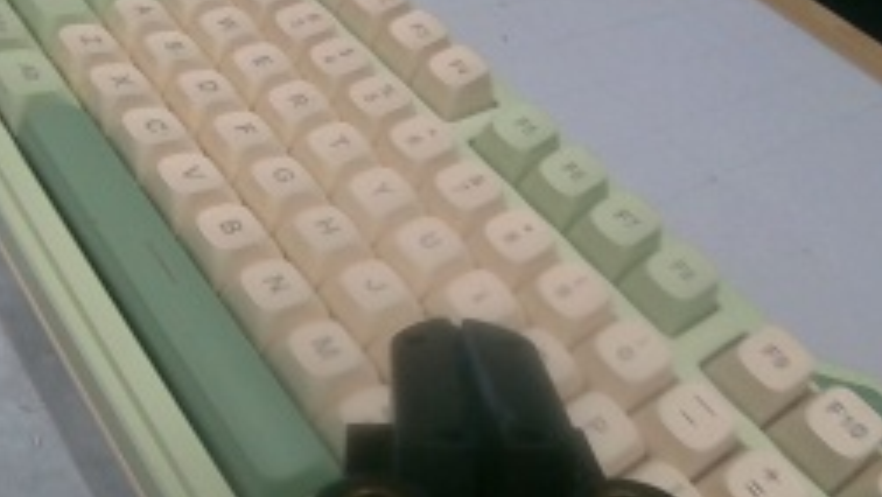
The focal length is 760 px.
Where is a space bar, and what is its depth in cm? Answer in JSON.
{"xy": [267, 453], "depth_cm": 13.7}
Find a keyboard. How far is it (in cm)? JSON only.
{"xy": [267, 180], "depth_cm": 17.8}
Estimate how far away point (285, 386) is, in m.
0.152
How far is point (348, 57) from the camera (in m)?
0.209
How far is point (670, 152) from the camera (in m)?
0.281
